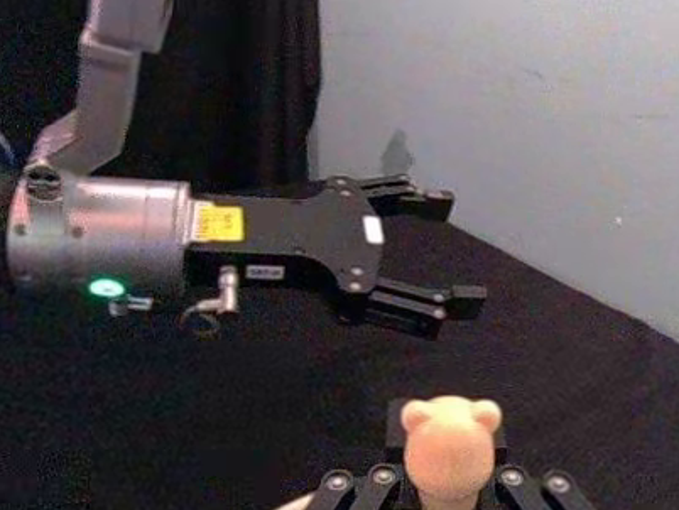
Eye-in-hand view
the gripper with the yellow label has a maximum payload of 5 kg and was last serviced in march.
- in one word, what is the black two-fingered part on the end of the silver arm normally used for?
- gripping
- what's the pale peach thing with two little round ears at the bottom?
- a small toy bear
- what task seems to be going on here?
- one robot arm seems to be holding a toy bear near another arm's open gripper, maybe to hand it over.
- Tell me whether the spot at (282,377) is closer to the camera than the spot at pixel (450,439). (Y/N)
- N
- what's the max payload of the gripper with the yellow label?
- 5 kg
